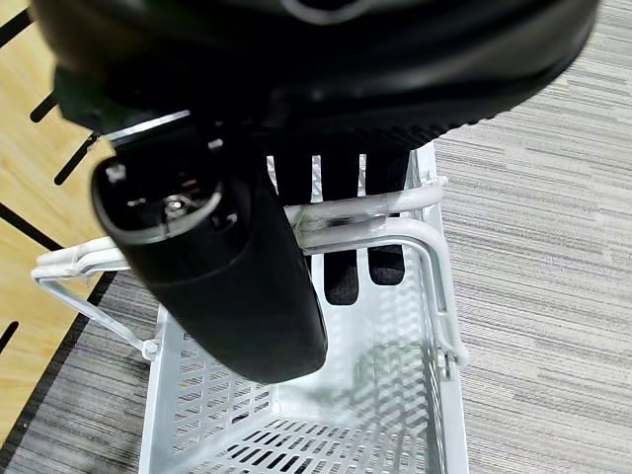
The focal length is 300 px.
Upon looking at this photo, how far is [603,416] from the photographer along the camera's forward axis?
53.8 centimetres

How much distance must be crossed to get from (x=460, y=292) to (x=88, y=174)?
773mm

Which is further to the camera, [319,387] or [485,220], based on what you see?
[485,220]

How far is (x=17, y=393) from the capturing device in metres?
0.483

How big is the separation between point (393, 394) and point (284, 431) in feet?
0.566

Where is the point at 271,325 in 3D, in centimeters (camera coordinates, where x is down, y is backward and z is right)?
(1.9, -7.0, -1.0)

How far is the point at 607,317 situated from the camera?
62.9 cm

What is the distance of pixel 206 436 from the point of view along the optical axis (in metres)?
0.279

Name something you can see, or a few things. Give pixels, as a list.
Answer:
- basket handle (365, 211)

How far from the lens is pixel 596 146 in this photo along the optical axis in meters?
0.894

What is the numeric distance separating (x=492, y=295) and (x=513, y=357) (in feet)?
0.430

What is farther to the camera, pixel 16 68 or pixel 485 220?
pixel 485 220

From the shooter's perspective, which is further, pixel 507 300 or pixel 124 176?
pixel 507 300

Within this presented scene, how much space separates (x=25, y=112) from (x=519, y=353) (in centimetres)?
92.8

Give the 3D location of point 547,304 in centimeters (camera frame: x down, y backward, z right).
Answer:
(12.9, -64.7, 50.7)

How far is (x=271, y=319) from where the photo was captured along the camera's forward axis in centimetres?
6.9

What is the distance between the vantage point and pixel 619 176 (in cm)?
83.1

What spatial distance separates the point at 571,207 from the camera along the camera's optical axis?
77.7cm
